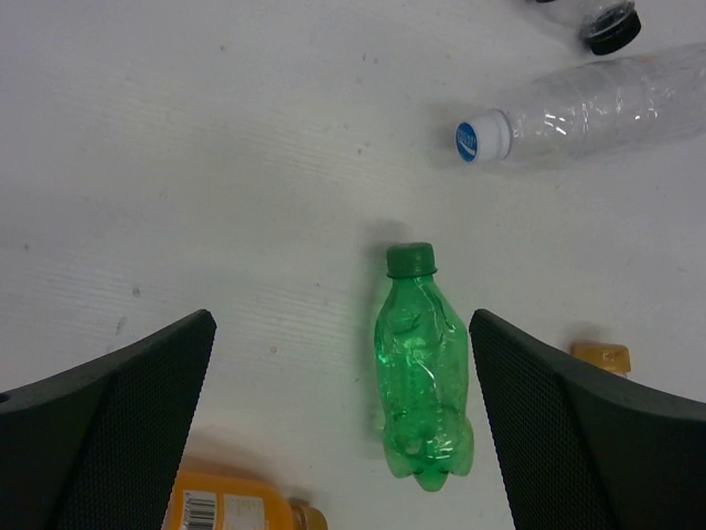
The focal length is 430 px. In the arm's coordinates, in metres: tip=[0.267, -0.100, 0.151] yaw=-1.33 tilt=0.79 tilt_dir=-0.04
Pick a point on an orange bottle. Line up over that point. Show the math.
Orange bottle: pixel (206, 501)
Spot straight below the gripper: (287, 287)
Error right in the image ~ -0.052 m
Error up in the image ~ -0.115 m
Image right, in the arm's axes = (cos(yaw), sin(yaw)) = (cos(-1.33), sin(-1.33)) = (0.238, -0.971)
Image up, in the arm's axes = (-sin(yaw), cos(yaw)) = (0.971, 0.238)
Move = error right * image right + error up * image up = -0.052 * (0.238, -0.971) + (-0.115) * (0.971, 0.238) = (-0.124, 0.023) m
Goal = tip + move = (0.267, -0.100) + (-0.124, 0.023) = (0.143, -0.077) m
Distance to move = sqrt((-0.124)**2 + 0.023**2) = 0.126 m
Already lined up (within 0.02 m)? 0.126 >= 0.02, so no
